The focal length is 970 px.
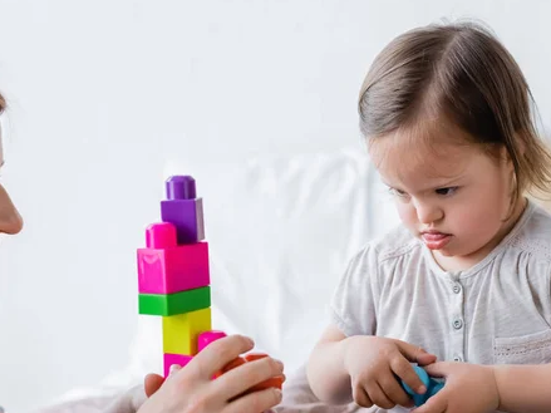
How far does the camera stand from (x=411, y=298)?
121 centimetres

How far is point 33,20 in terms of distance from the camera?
2.37 m

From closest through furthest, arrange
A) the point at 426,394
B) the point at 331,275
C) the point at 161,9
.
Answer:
the point at 426,394 < the point at 331,275 < the point at 161,9

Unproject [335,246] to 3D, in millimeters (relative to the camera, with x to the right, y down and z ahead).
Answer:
(120, 80, 1920)

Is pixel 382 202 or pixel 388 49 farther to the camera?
pixel 382 202

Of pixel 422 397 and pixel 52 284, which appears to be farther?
pixel 52 284

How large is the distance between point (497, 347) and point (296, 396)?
51 centimetres

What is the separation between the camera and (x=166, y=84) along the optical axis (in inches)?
91.3

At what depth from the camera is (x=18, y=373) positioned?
2.47m

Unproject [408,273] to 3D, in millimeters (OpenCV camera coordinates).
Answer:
(169, 84, 1218)

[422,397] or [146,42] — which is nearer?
[422,397]

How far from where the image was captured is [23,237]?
2.42 metres

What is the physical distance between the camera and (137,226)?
93.5 inches

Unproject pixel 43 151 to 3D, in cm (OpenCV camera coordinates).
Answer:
(-57, -14, 240)

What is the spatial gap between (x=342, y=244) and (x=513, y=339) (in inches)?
31.7

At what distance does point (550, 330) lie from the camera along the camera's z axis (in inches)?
44.4

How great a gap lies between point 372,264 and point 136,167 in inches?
47.9

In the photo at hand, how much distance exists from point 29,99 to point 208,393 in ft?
5.09

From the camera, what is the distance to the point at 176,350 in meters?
1.06

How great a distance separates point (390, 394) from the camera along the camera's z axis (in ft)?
3.54

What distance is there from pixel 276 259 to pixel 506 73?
0.89 meters

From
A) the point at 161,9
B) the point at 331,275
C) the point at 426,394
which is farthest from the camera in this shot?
the point at 161,9

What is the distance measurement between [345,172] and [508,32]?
43cm
